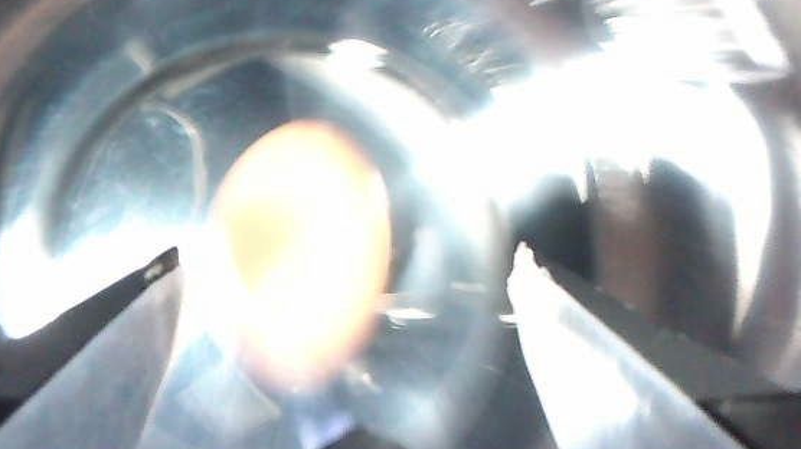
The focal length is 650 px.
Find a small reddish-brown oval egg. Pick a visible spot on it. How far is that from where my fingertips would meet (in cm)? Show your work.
Where the fingertips would meet: pixel (350, 262), depth ~ 13.4 cm
Small reddish-brown oval egg: pixel (300, 248), depth ~ 20.0 cm
Ahead = object depth - fingertip depth = 20.0 - 13.4 = 6.6 cm
Right of the fingertips ~ -1.6 cm
Down from the fingertips ~ 0.8 cm
Distance = sqrt(ahead**2 + right**2 + down**2) = sqrt(6.6**2 + (-1.6)**2 + 0.8**2) = 6.8 cm
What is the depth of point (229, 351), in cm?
19.8
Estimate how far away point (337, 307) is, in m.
0.20
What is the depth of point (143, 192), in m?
0.20
